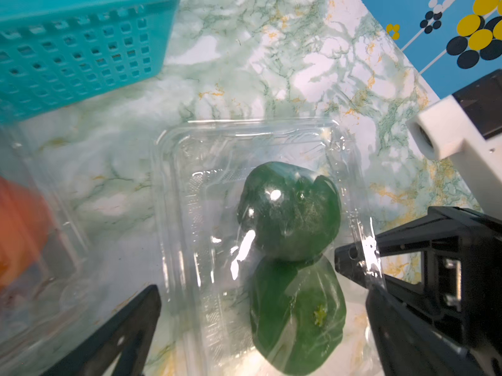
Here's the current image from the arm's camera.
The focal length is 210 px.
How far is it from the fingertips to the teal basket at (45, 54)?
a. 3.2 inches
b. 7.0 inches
b.
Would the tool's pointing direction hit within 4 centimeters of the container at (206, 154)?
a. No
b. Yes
a.
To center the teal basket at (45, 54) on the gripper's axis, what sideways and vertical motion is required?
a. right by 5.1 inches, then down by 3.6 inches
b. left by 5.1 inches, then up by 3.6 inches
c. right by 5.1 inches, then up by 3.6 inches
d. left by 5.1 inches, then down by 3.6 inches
b.
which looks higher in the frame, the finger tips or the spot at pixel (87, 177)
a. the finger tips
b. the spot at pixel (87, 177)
b.
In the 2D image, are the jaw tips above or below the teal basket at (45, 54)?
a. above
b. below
b.
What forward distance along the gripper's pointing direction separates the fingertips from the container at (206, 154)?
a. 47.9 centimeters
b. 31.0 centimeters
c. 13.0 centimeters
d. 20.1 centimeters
c.
